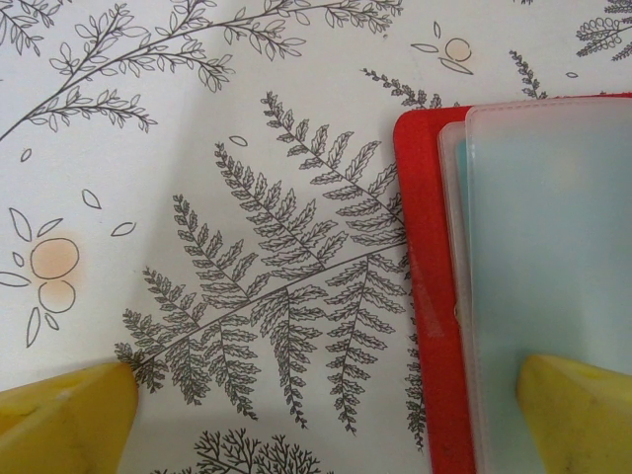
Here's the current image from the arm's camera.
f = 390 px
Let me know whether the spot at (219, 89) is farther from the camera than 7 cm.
Yes
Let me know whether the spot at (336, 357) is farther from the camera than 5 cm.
Yes
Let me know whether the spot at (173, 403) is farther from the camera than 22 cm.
No
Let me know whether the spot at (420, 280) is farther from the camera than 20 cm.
No
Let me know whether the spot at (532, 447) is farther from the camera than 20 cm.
No
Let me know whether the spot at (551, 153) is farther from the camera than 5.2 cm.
Yes
